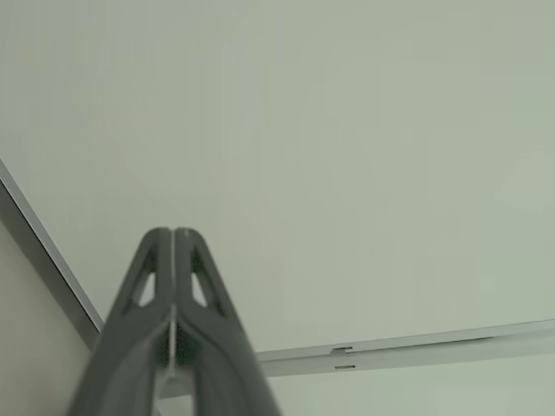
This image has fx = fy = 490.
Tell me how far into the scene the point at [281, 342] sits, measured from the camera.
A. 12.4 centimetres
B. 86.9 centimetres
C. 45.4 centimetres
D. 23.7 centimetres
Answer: B
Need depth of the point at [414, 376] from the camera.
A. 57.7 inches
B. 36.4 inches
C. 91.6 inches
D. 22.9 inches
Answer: B
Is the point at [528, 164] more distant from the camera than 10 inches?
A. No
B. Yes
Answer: B
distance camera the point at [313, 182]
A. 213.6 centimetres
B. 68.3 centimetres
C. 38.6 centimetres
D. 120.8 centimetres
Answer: B
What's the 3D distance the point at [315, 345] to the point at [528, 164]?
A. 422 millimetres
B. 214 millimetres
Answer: A
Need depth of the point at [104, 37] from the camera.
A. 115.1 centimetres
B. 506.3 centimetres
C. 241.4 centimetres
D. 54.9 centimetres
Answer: D
